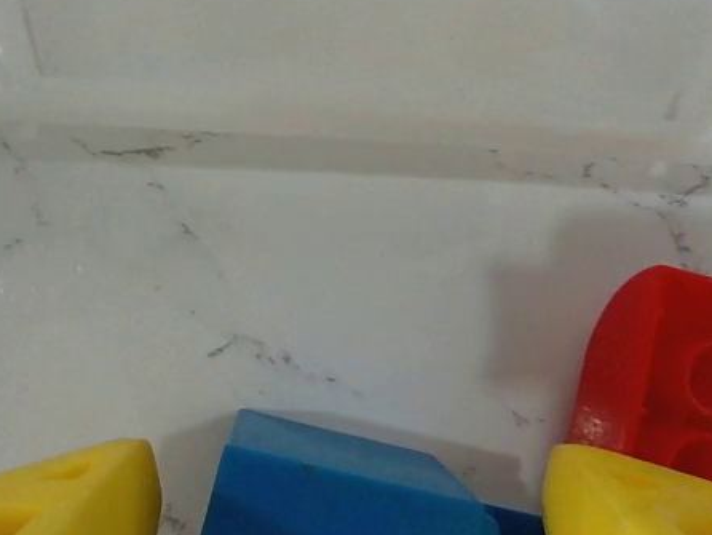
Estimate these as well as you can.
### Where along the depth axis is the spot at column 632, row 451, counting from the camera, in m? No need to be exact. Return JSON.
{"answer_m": 0.10}

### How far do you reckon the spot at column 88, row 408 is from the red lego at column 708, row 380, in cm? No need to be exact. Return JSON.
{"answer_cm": 11}

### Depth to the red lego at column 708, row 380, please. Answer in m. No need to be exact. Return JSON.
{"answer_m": 0.10}

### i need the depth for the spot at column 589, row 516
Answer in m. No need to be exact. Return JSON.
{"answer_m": 0.08}

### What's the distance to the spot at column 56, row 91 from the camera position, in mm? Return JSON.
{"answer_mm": 82}

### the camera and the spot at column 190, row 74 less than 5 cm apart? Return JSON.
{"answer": false}

